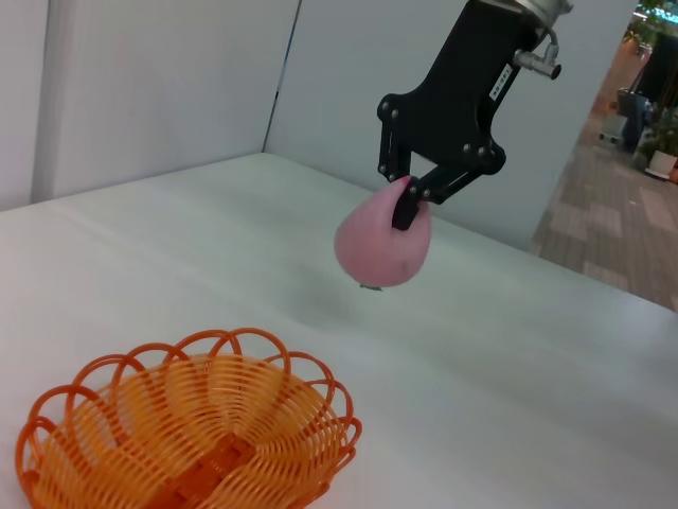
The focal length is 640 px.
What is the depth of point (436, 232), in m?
0.805
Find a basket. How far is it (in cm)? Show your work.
Pixel: (185, 435)
Edge pixels: (28, 418), (356, 418)
Span in the image = 356 − 28 = 328 px
Actual span ≈ 15.9 cm
Depth = focal length × actual span ÷ span in the image = 640 × 15.9 ÷ 328 = 31.0 cm
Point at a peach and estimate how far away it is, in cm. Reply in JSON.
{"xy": [384, 249], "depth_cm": 42.3}
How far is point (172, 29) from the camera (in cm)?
63.3
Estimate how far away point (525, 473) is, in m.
0.402
